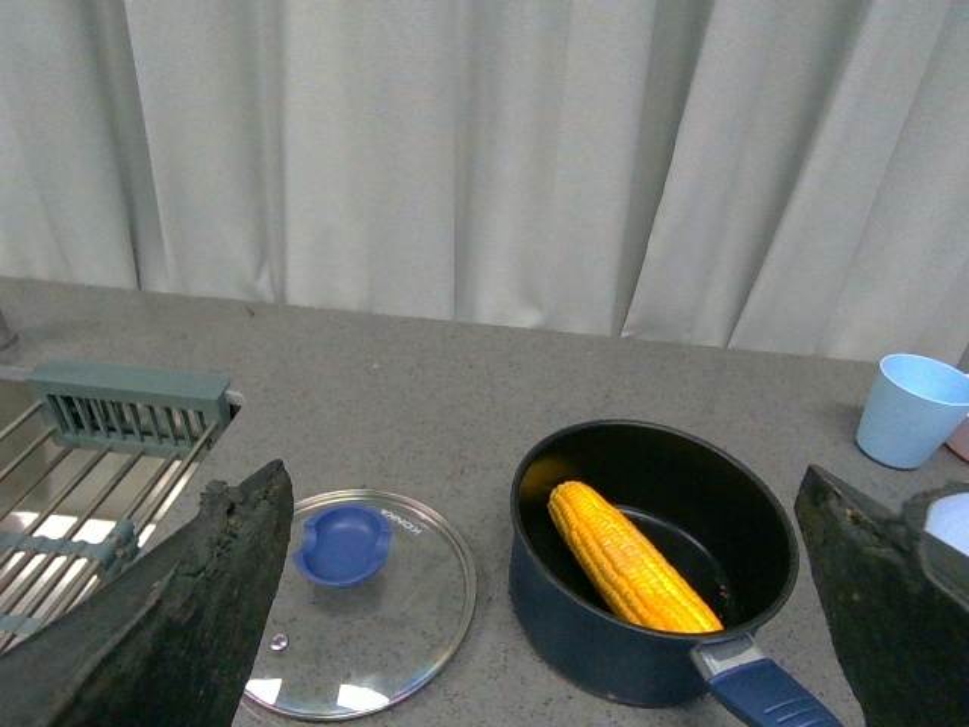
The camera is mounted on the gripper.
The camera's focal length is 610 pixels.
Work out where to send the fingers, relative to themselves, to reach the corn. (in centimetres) right by 8 cm, down by 21 cm and forward by 16 cm
